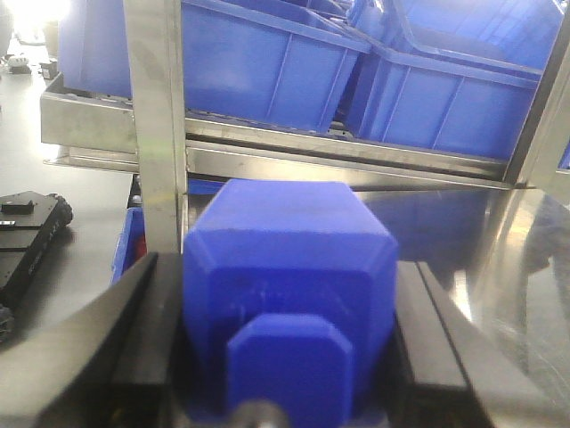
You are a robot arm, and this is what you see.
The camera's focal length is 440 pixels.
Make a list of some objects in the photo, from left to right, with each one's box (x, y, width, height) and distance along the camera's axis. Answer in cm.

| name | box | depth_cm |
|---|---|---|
| metal shelf rack | [41, 0, 529, 252] | 58.7 |
| blue plastic bin | [60, 0, 310, 132] | 70.2 |
| blue plastic bin | [348, 0, 215, 70] | 89.8 |

